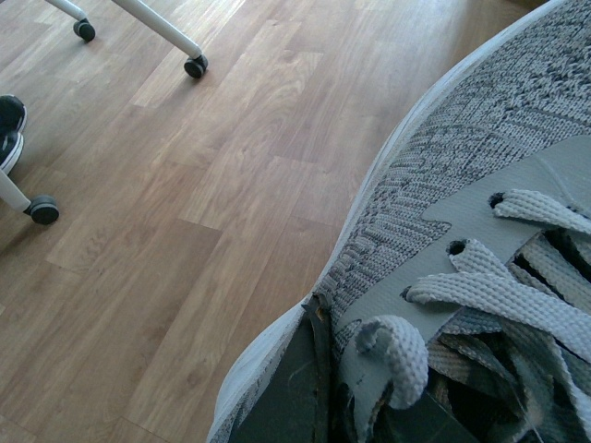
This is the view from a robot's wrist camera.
Of point (370,210) and point (102,222), which sits deeper in the scene? Tell me briefly. Answer: It's point (102,222).
Point (536,98) or point (41,412), which one's closer? Tell me briefly. Answer: It looks like point (536,98) is nearer.
What distance is point (123,376) from the camera at? Tell me briefly. Answer: Roughly 0.576 m.
What is the true 3D distance from point (41,412) to point (425,270)? Tell me briefly. Answer: 0.706 m
Camera-to-point (425,270) range? Tell me briefly. Answer: Looks like 0.078 m.
How far is point (399,257) from where the picture was taken? Tell me briefly. Answer: Its depth is about 0.084 m.
What distance is there between point (536,98) and point (123,376)? Tell me briefly. Answer: Roughly 0.644 m.
